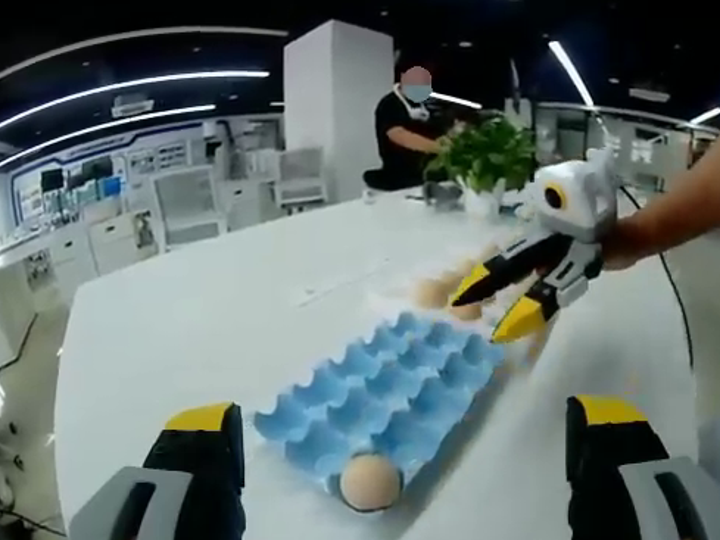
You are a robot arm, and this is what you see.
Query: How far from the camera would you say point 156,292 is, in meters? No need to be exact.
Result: 0.57 meters
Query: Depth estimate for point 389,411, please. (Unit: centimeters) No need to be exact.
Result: 24 centimeters
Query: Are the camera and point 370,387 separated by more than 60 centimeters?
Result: nope
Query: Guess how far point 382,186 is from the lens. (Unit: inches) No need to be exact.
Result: 75 inches
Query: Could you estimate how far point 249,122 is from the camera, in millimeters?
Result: 6214 millimeters
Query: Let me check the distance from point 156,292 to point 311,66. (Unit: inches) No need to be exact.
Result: 144 inches
